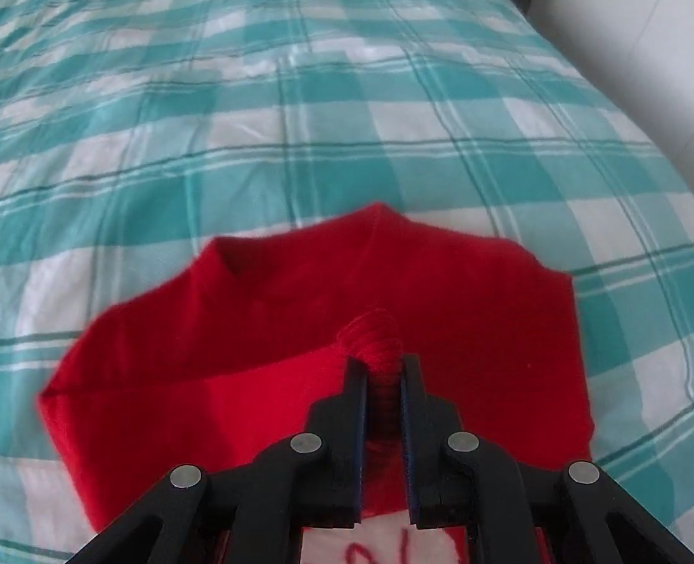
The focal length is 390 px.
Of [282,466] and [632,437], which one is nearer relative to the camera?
[282,466]

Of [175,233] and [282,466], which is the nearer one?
[282,466]

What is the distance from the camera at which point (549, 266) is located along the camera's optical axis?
1.055ft

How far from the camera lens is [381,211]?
12.08 inches

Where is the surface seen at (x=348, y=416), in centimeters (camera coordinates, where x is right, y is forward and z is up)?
(0.0, 8.4, -3.0)

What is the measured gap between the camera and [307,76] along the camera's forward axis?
0.448 metres

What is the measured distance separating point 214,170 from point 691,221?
0.564m

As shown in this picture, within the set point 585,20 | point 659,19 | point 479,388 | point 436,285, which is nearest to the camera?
point 479,388

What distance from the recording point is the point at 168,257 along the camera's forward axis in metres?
0.300

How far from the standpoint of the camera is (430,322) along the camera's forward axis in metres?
0.283

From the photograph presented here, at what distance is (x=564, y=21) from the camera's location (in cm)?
118.4

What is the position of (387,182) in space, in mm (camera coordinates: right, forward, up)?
(37, 353, 92)

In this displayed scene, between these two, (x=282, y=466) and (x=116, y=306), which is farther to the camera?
(x=116, y=306)

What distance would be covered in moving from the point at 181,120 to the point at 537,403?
444 millimetres

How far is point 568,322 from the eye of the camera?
0.922ft

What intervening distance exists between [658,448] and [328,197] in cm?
38.2

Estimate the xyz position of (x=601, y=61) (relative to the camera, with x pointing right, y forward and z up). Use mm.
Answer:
(953, 1079, 835)

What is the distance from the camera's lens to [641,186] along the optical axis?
37.4 cm

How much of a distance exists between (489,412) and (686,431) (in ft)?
0.766

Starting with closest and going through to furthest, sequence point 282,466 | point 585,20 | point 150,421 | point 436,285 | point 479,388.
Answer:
1. point 282,466
2. point 150,421
3. point 479,388
4. point 436,285
5. point 585,20

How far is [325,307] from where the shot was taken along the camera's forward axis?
288 millimetres

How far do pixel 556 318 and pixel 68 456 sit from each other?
1.264 feet

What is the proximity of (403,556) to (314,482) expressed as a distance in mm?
203
